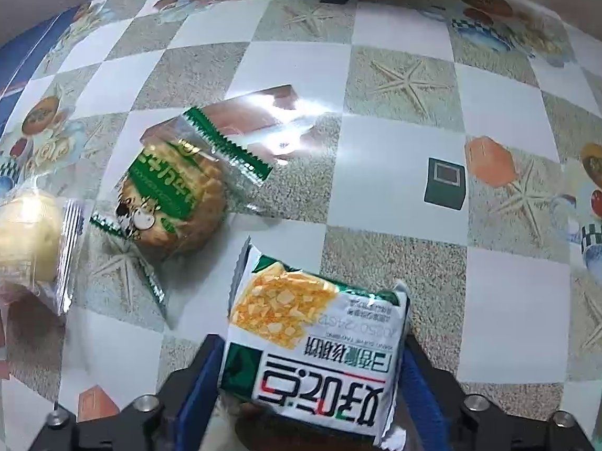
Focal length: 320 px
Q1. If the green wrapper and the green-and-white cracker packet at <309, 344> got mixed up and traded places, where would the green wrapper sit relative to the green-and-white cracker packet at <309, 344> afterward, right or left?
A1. right

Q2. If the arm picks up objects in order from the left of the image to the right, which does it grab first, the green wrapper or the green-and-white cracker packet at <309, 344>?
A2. the green wrapper

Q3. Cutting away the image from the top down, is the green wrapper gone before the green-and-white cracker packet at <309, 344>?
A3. yes

